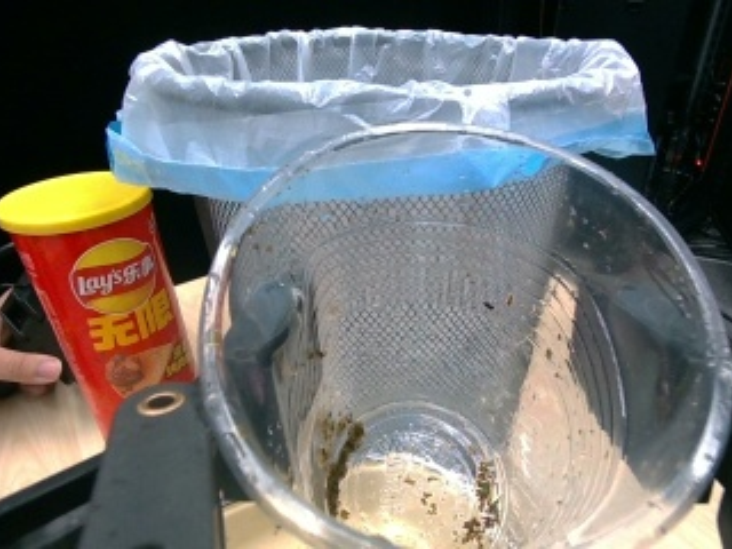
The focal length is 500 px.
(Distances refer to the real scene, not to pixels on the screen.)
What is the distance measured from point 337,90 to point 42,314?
0.337m

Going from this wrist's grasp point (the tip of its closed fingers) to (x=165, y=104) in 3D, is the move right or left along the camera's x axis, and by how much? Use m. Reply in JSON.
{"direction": "left", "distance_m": 0.094}

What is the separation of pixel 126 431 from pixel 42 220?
0.720ft

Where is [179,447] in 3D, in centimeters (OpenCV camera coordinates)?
(-2.3, 2.1, 6.2)

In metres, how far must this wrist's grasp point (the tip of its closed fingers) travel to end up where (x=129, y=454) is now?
0.069

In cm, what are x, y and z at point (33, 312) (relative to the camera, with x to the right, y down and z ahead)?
(-24.7, 2.8, 38.7)

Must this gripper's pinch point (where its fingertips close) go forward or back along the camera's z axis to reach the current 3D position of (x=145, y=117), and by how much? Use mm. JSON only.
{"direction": "forward", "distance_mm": 97}

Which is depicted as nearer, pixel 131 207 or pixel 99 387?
pixel 131 207

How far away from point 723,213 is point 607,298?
2071 millimetres

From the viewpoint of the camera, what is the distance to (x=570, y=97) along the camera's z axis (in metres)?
0.180

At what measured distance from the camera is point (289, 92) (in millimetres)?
167

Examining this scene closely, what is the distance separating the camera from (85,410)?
0.425 metres

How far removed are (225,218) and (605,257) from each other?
0.600 feet

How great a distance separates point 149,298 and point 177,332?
33 millimetres

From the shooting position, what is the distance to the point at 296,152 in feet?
0.558

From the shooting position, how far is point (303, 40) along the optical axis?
1.121ft

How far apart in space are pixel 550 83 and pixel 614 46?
7.5 centimetres

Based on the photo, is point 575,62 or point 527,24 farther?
point 527,24

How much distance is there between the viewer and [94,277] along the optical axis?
0.262 m

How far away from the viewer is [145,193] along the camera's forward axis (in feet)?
0.884

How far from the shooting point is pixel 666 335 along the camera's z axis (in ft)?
0.280

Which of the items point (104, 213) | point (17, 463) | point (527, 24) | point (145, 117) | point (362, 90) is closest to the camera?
point (362, 90)

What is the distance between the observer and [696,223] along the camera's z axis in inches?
74.86

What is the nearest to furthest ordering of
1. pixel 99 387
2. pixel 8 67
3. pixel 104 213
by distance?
pixel 104 213
pixel 99 387
pixel 8 67

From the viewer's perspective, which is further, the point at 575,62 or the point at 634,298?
the point at 575,62

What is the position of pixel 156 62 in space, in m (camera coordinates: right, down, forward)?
(-0.092, -0.093, 0.225)

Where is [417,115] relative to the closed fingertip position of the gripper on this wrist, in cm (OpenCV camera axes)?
(0.0, -5.8, 4.9)
